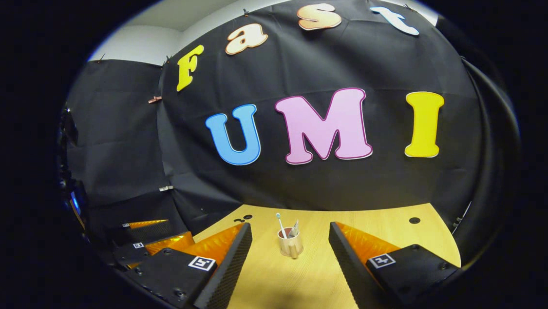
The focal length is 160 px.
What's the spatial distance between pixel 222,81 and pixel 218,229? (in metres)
0.877
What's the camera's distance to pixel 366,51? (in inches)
16.2
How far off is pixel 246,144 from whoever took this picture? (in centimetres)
75.1
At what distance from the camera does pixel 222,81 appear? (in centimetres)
69.4
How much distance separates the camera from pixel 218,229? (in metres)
0.727
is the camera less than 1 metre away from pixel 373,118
Yes.
